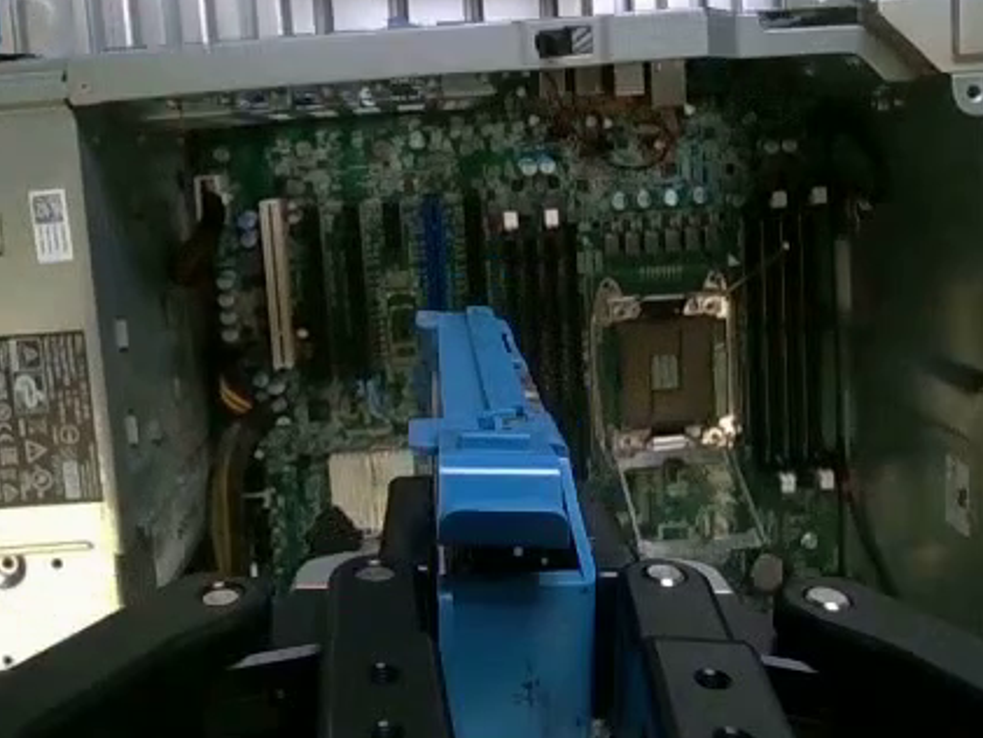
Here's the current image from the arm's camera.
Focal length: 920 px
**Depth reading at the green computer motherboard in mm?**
Its depth is about 480 mm.

